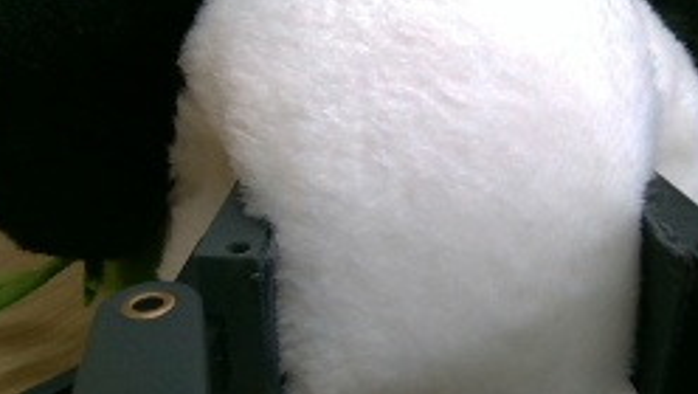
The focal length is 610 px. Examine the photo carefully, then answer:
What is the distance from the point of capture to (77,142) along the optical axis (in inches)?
4.80

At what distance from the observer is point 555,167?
0.263ft

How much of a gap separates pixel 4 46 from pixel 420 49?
3.13 inches

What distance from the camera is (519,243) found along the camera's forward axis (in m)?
0.080

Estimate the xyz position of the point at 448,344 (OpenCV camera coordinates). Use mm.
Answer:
(14, 20, 82)

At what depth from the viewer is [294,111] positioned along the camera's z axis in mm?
84

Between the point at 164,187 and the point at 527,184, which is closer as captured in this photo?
the point at 527,184

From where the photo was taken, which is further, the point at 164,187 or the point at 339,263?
the point at 164,187

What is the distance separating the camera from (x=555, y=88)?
0.263ft

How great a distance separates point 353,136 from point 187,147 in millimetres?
35

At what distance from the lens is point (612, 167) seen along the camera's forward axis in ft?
0.267

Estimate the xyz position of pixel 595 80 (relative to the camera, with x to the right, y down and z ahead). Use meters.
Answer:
(0.034, -0.016, 0.081)

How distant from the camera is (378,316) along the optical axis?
82mm

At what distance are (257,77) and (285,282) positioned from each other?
1.12 inches

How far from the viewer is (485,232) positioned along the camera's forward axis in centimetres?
8.0

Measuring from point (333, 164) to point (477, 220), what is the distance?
0.067 ft

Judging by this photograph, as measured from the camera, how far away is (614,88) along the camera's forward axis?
0.082 m

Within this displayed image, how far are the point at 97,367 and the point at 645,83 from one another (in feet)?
0.261

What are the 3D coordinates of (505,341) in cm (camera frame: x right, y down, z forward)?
(2.1, 2.0, 8.2)
